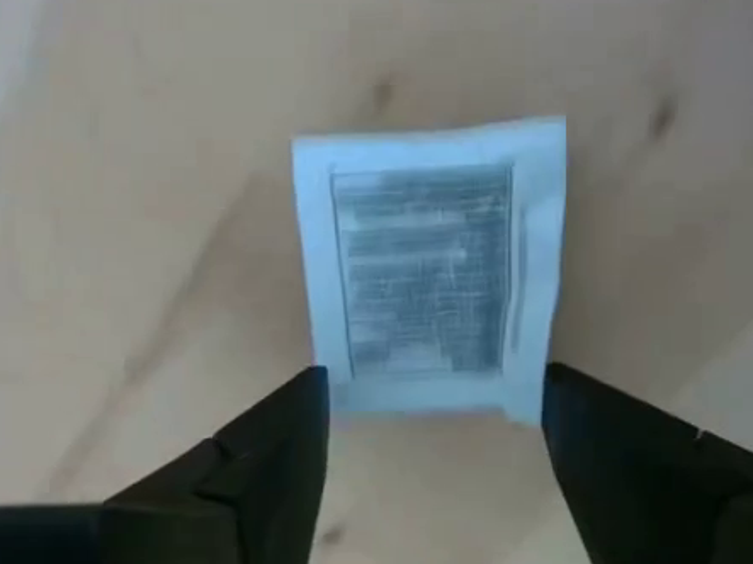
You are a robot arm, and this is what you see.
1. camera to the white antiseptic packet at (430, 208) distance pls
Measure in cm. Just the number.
9.5
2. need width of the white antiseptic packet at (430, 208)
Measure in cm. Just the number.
4.5
